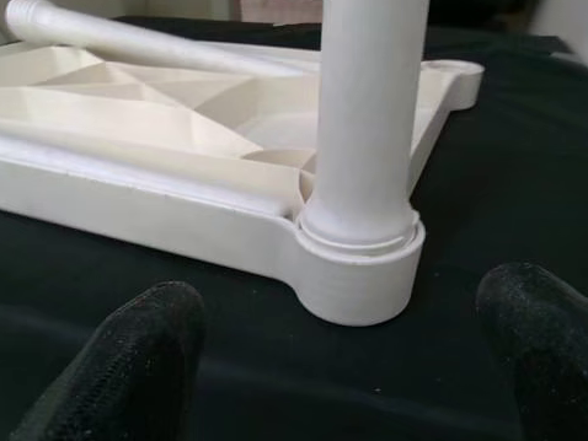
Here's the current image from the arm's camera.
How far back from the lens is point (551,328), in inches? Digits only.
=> 2.9
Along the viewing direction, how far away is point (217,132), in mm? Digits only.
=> 320
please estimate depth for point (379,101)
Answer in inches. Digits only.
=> 6.6
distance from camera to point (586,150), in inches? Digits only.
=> 15.4
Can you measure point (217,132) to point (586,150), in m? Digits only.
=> 0.283
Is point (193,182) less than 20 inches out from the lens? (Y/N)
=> Y
